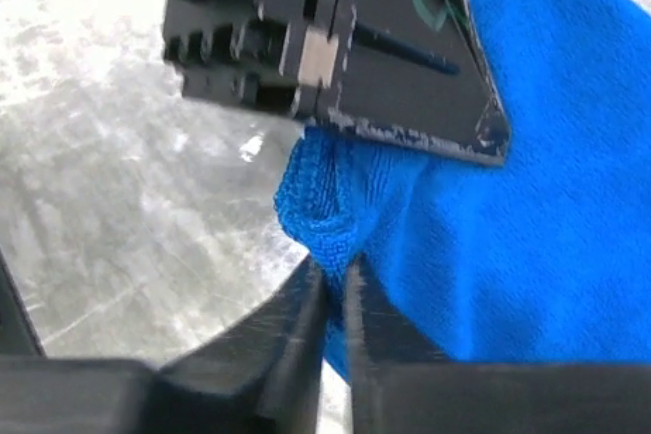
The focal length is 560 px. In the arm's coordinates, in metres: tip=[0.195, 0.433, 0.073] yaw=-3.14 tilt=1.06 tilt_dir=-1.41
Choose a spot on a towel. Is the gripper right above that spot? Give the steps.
Towel: pixel (631, 233)
Spot straight below the gripper: (336, 267)
Error right in the picture ≈ 0.082 m
Error up in the picture ≈ 0.013 m
Picture right, in the arm's axes = (cos(yaw), sin(yaw)) = (cos(-3.14), sin(-3.14)) = (-1.000, -0.002)
Picture up, in the arm's axes = (-sin(yaw), cos(yaw)) = (0.002, -1.000)
Move = error right · picture right + error up · picture up = 0.082 · (-1.000, -0.002) + 0.013 · (0.002, -1.000) = (-0.082, -0.013) m
New position = tip + move = (0.195, 0.433) + (-0.082, -0.013) = (0.113, 0.420) m
Distance to move = √((-0.082)² + (-0.013)²) = 0.083 m
Lined up (within 0.02 m)? 0.083 ≥ 0.02, so no
